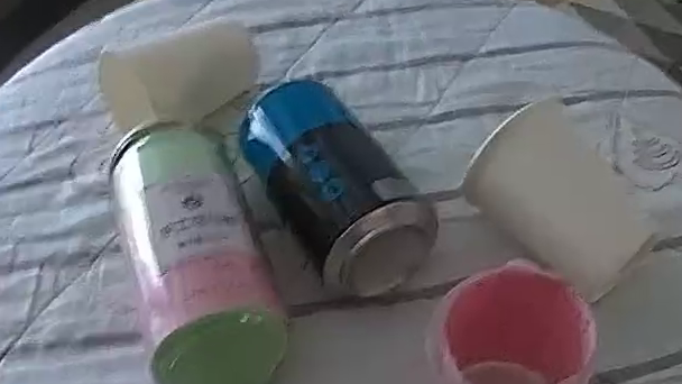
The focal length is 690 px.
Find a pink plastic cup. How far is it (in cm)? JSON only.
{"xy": [510, 341], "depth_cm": 30.0}
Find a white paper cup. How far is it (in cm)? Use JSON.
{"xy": [536, 180], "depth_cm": 33.0}
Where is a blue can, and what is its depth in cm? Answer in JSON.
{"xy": [349, 204], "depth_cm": 31.8}
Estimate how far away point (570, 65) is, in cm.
47.1
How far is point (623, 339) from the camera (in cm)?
33.3
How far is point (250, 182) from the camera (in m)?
0.407
